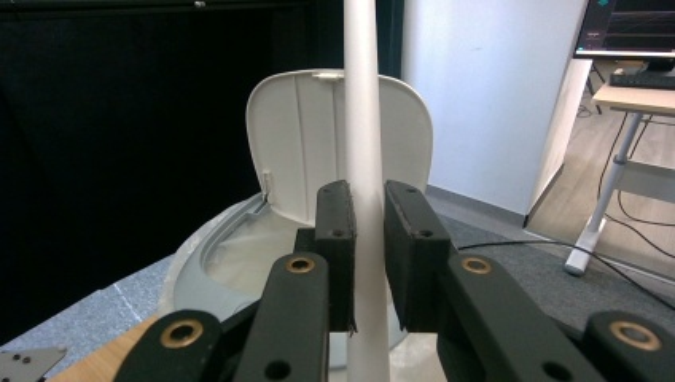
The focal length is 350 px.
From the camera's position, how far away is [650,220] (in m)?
1.737

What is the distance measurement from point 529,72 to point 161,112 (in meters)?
1.451

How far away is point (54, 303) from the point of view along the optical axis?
1114 mm

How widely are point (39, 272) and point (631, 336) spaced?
4.597ft

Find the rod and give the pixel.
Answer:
[362, 120]

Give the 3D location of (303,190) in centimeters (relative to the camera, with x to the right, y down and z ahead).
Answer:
(-3.3, 0.0, 33.8)

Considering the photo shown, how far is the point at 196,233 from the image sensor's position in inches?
12.68

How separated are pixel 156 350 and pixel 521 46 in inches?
67.30

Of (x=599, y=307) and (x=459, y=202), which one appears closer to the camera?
(x=599, y=307)

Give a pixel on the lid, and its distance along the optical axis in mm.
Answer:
[306,144], 313 mm

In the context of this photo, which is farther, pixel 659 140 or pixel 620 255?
pixel 659 140

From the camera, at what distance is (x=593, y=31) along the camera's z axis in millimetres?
1315

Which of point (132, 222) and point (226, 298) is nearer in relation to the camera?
point (226, 298)

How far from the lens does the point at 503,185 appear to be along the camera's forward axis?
171.5 cm

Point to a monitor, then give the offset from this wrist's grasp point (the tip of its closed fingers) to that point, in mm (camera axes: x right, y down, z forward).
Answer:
(629, 32), offset (1065, -586, 1150)

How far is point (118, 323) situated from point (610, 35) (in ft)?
7.160

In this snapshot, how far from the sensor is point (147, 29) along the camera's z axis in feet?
3.443

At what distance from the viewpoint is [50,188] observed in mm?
999

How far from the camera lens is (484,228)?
173.4cm

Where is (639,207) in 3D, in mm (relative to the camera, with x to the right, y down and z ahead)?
(1612, 92, 1832)
